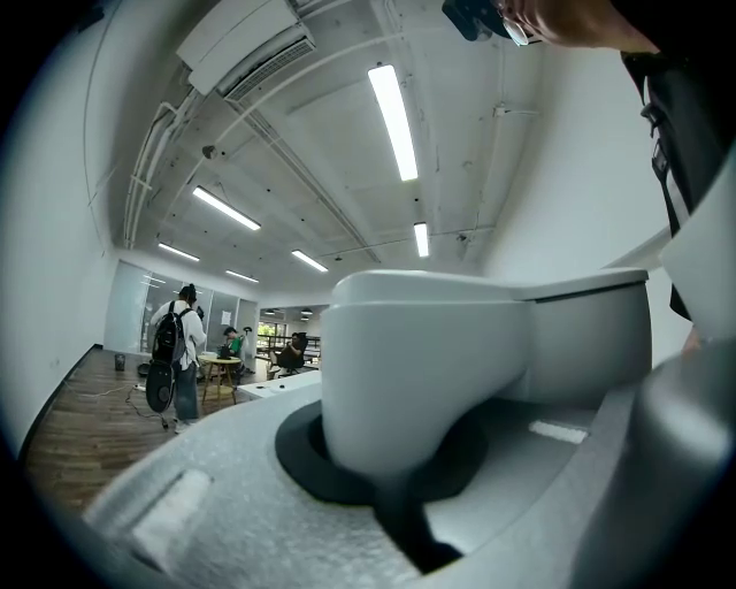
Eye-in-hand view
Q: Give me the depth of the point at [404, 129]. A rough figure will do.
A: 1.1 m.
Q: Is the point at [299, 238] more in the foreground than the point at [363, 168]?
A: No.
Q: What depth would a depth sensor at the camera report for the point at [473, 146]? A rough figure will do.
A: 1.5 m.
Q: Next, the distance between the point at [352, 166] and the point at [473, 146]. A rough figure will do.
A: 1.5 m.
Q: In this picture, how far from the camera is the point at [268, 208]? A rough figure will do.
A: 2.9 m.
Q: Quick one: depth of the point at [352, 166]? A rough figure will do.
A: 2.1 m.
